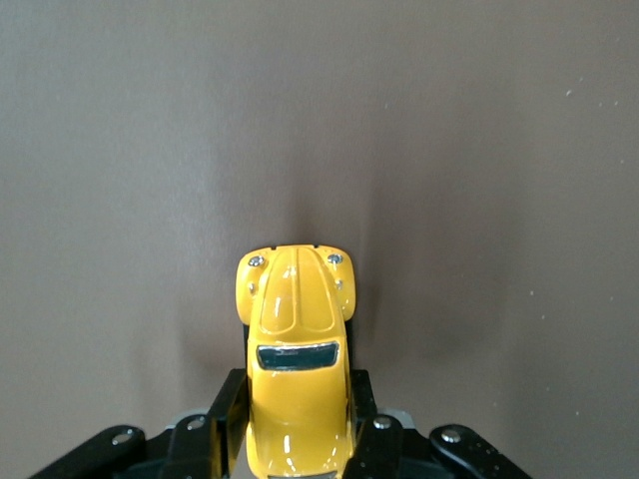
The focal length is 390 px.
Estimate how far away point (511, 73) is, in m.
0.167
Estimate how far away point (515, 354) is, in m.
0.179
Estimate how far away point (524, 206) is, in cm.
17.3
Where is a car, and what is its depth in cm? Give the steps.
Pixel: (296, 359)
Edges: (247, 361), (348, 361)
Span in pixels = 348 - 247 = 101 px
Real span: about 3.7 cm
Depth = focal length * real span / span in pixels = 390 * 3.7 / 101 = 14.3 cm
